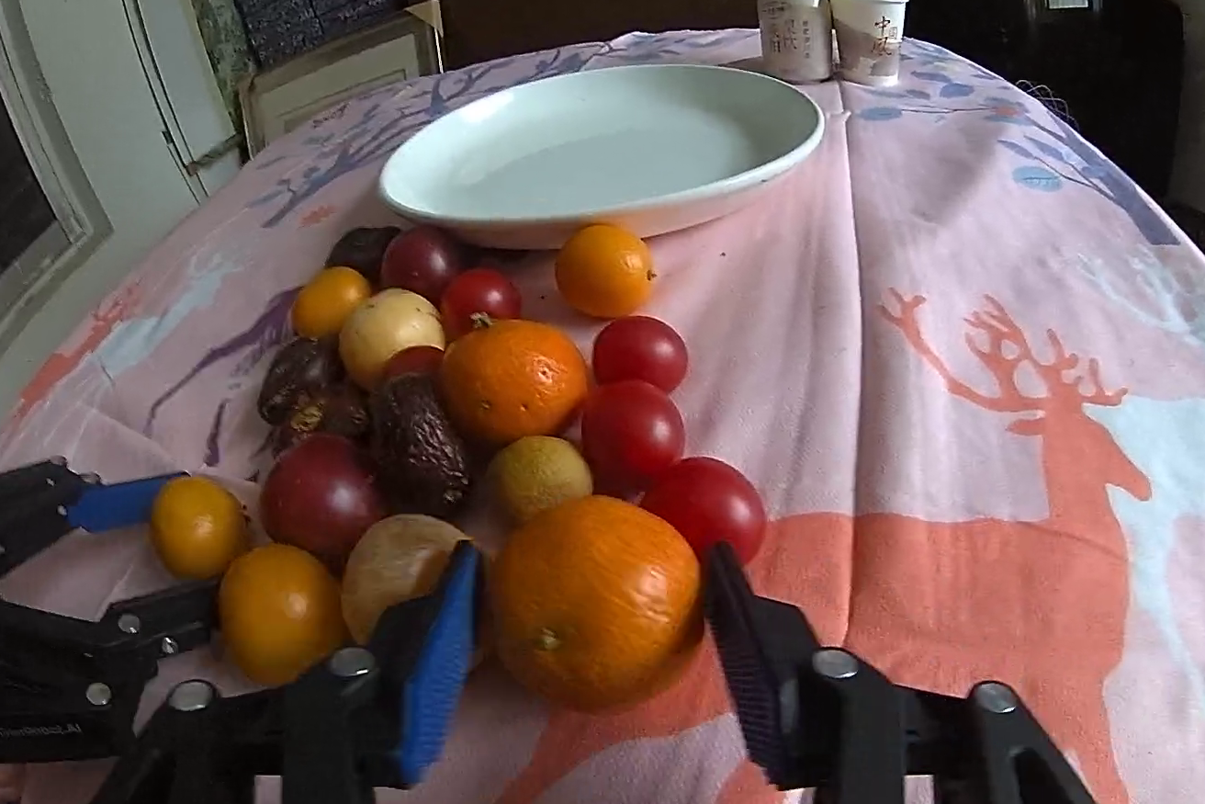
1. If the camera moved only as far as the big mandarin @ x=594, y=583 is away, would it still fall short of the paper cup?
Yes
2. If a divider were set up midway between the big mandarin @ x=594, y=583 and the paper cup, which compartment would the big mandarin @ x=594, y=583 end up in, from the camera's view: right or left?
Left
3. If an ultrasonic sensor beside the lens pinged both, which echo would return first: the big mandarin @ x=594, y=583 or the paper cup?
The big mandarin
4. In which direction, rightward or leftward from the camera, would a sideways sweep of the paper cup bring it into contact with the big mandarin @ x=594, y=583?
Leftward
